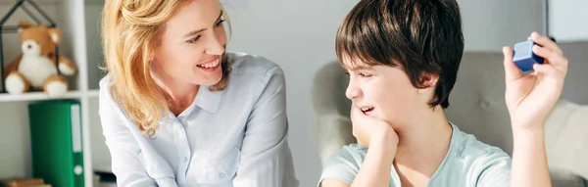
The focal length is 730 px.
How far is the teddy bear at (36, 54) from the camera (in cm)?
194.6
